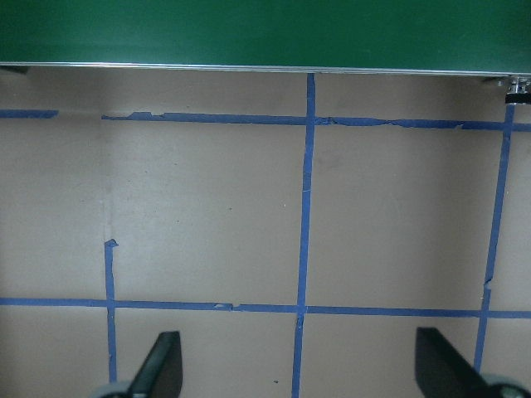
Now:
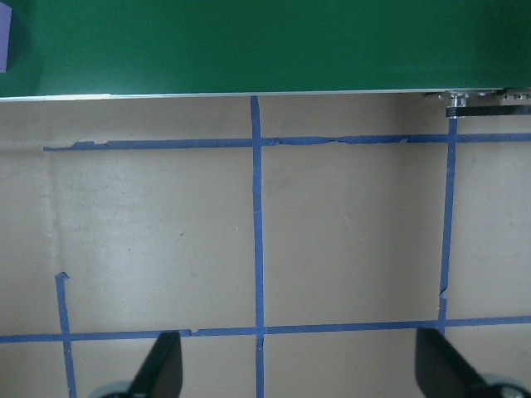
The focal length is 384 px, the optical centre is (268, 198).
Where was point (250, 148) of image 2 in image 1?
[304, 127]
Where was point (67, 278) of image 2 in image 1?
[116, 245]
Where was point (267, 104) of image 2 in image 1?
[323, 83]
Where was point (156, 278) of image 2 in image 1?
[202, 250]
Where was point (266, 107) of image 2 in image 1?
[322, 86]
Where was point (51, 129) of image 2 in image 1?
[110, 98]
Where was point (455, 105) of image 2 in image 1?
[516, 92]
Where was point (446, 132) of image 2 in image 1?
[502, 120]
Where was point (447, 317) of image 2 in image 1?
[490, 309]
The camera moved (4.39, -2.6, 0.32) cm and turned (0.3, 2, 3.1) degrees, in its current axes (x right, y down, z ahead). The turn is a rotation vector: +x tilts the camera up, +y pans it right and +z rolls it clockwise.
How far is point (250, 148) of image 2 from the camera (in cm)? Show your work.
Match in image 1: (304, 127)
Lens distortion: small
Without the rotation = (304, 127) rotated by (-0.3, -2, -3.1) degrees = (287, 128)
Parallax in x = 287 - 250 = 37 px
Pixels from centre = 287 - 268 = 19 px
Depth = (focal length * move right - pixels from centre * move ahead) / parallax = (384 * 4.39 - 19 * 0.32) / 37 = (1685.76 - 6.08) / 37 = 1679.68 / 37 = 45.4 cm
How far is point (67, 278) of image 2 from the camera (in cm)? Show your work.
Match in image 1: (116, 245)
Lens distortion: small
Without the rotation = (116, 245) rotated by (-0.3, -2, -3.1) degrees = (103, 256)
Parallax in x = 103 - 67 = 36 px
Pixels from centre = 103 - 268 = -165 px
Depth = (focal length * move right - pixels from centre * move ahead) / parallax = (384 * 4.39 - (-165) * 0.32) / 36 = (1685.76 - (-52.8)) / 36 = 1738.56 / 36 = 48.3 cm
